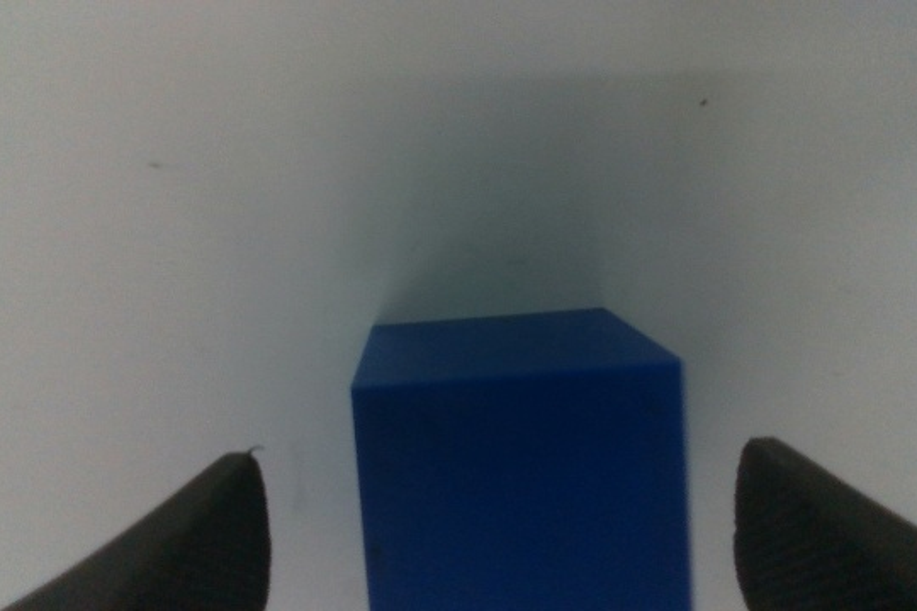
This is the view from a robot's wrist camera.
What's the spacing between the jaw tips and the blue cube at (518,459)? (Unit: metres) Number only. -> 0.008
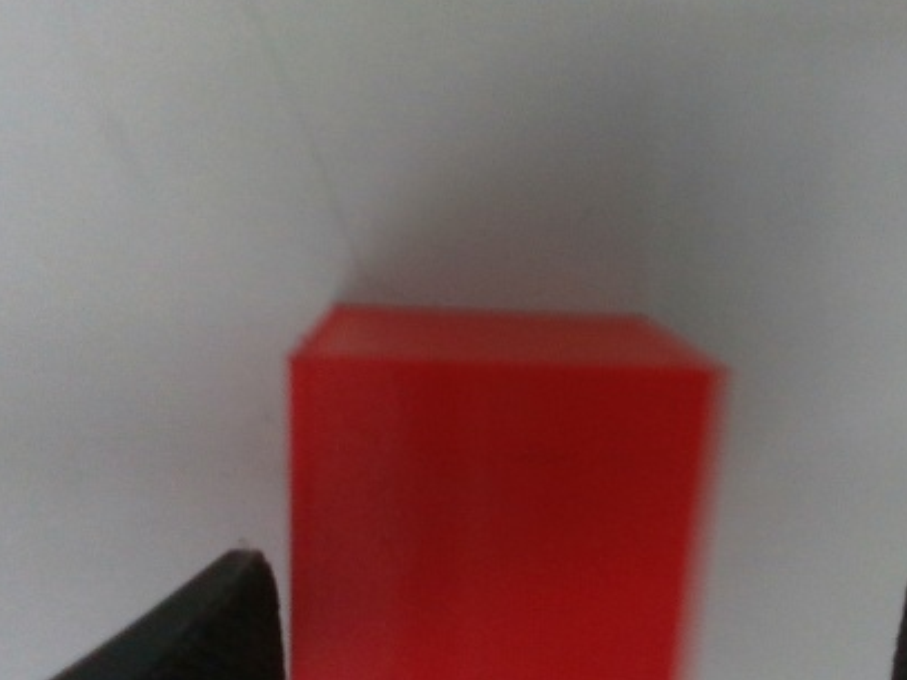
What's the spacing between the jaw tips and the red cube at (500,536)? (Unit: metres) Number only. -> 0.018
